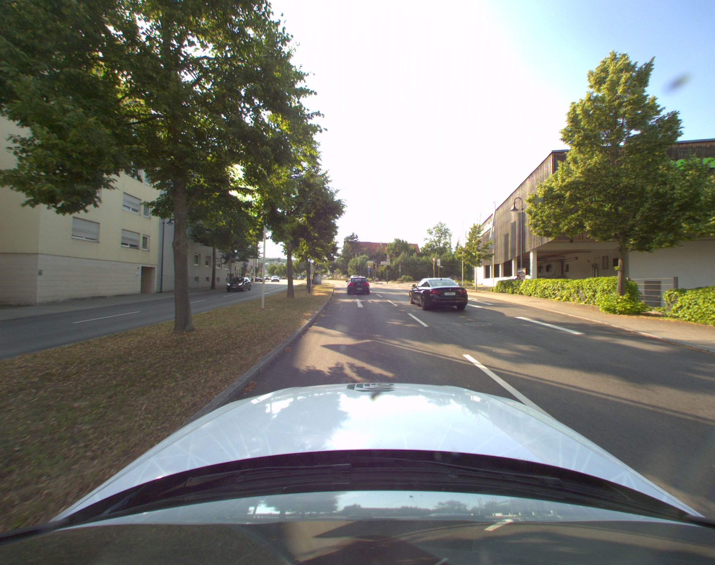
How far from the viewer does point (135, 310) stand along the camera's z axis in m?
14.3

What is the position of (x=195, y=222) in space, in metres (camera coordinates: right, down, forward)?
(-4.52, -1.67, 8.22)

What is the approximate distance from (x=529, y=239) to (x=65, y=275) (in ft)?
97.9

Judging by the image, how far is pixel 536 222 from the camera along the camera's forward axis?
38.2 ft

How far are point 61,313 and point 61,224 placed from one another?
6229 mm

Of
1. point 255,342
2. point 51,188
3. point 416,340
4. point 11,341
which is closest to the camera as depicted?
point 51,188

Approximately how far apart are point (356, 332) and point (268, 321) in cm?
292

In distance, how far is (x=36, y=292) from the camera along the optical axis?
50.8 ft

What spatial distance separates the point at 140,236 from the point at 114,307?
914 centimetres

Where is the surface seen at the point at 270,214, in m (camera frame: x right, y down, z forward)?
(-2.46, -1.92, 8.31)

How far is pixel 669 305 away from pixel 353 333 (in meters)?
10.3

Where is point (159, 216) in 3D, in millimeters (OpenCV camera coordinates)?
(-5603, -1848, 8376)

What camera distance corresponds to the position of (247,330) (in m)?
7.42

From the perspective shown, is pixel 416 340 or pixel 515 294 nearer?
pixel 416 340

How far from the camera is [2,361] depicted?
5239 mm

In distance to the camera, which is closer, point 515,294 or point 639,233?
point 639,233

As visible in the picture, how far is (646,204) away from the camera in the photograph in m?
8.31

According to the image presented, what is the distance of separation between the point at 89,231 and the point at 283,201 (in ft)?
60.3

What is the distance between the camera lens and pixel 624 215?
1029 cm

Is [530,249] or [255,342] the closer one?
[255,342]

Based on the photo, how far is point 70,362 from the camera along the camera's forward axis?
4.90 meters

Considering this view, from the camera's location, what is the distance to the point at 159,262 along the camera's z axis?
2562 cm

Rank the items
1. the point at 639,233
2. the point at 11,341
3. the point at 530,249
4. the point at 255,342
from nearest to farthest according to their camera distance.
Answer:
the point at 255,342 < the point at 11,341 < the point at 639,233 < the point at 530,249
